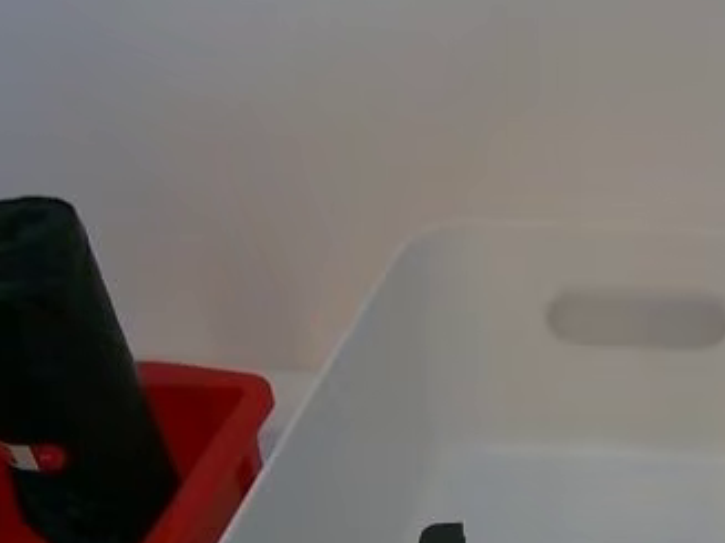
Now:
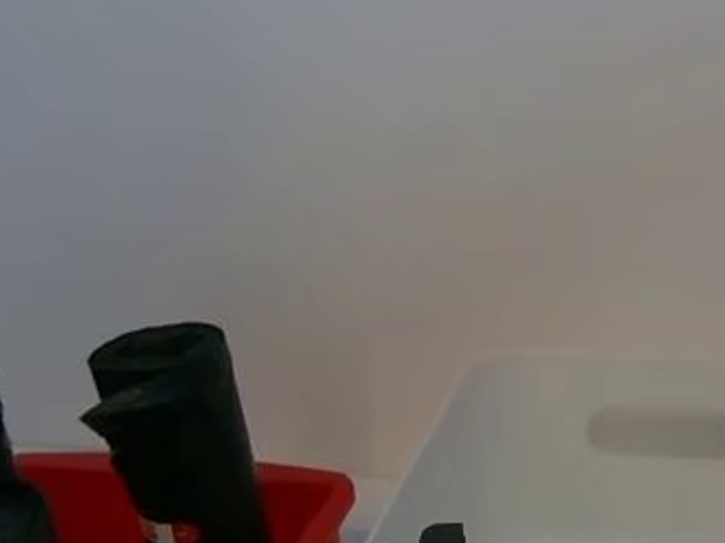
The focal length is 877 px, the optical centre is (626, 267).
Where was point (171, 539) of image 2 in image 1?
[33, 463]
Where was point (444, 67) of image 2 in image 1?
out of view
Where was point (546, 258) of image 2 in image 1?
[498, 113]
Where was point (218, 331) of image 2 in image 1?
[67, 206]
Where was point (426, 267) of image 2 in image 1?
[355, 125]
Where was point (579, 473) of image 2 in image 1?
[544, 365]
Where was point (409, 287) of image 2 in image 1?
[336, 150]
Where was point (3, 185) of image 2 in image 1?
out of view
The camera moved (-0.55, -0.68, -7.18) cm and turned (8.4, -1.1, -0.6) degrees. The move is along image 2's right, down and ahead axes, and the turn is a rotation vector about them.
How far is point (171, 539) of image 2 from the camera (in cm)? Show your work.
Same point in image 1: (33, 463)
Lens distortion: too large to triangulate
Depth ≈ 33.7 cm
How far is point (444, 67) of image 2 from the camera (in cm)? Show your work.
Same point in image 1: out of view, so can't triangulate
Depth ≈ 42.5 cm
